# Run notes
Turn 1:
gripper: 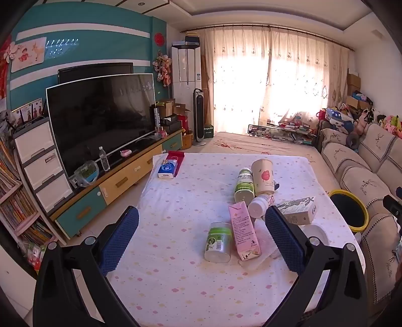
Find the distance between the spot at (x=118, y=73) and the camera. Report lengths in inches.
55.4
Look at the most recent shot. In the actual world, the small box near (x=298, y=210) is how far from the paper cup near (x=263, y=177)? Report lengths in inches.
5.4
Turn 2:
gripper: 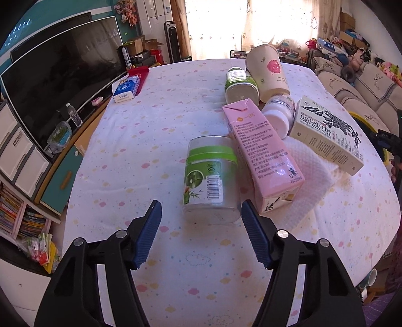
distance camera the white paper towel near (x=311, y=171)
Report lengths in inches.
4.7
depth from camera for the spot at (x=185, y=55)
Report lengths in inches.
84.7
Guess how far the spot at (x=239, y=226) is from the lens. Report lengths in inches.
5.5
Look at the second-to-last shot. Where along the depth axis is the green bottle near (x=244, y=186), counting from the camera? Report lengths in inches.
14.9
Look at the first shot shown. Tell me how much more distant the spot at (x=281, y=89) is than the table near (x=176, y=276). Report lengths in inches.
81.5
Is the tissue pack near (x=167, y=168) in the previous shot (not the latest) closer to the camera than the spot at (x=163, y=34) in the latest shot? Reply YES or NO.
YES
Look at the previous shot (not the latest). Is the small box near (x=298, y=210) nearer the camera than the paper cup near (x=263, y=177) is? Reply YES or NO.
YES
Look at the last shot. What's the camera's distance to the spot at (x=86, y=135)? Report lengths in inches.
39.9
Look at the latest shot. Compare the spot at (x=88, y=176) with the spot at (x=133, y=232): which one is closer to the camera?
spot at (x=133, y=232)
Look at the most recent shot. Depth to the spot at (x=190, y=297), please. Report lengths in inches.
4.0
